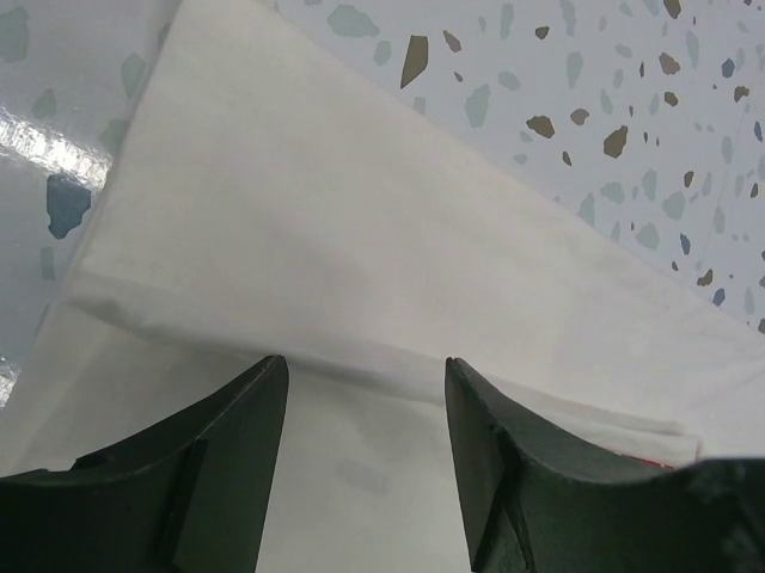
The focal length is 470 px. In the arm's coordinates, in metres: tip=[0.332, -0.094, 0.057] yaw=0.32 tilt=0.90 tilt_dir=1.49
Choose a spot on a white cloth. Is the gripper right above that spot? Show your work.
White cloth: at (288, 214)
Spot straight below the gripper: (317, 345)
Gap right in the picture: about -0.012 m
Gap up in the picture: about 0.052 m
Picture right, in the arm's axes = (cos(yaw), sin(yaw)) = (cos(0.32), sin(0.32)) = (0.949, 0.315)
Picture up, in the arm's axes = (-sin(yaw), cos(yaw)) = (-0.315, 0.949)
Move = gap right * picture right + gap up * picture up = -0.012 * (0.949, 0.315) + 0.052 * (-0.315, 0.949) = (-0.028, 0.046) m
Target = tip + move = (0.332, -0.094) + (-0.028, 0.046) = (0.304, -0.048) m
Length of the move = sqrt((-0.028)^2 + 0.046^2) = 0.054 m
Lined up (within 0.02 m)? 0.054 >= 0.02, so no
